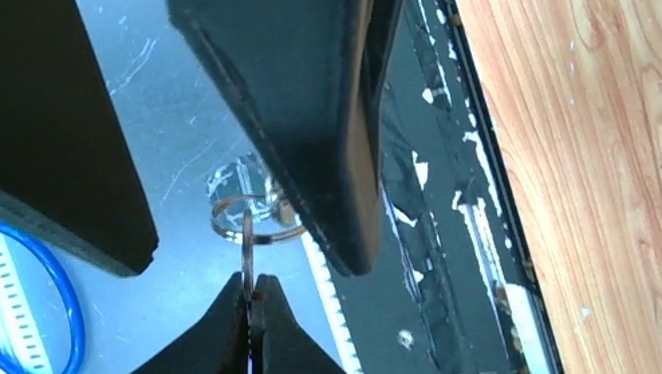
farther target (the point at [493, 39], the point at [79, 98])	point at [493, 39]
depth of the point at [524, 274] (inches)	12.9
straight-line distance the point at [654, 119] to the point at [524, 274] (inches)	4.0
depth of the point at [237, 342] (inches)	3.8
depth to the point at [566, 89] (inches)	11.8
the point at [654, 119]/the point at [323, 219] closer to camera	point at [323, 219]
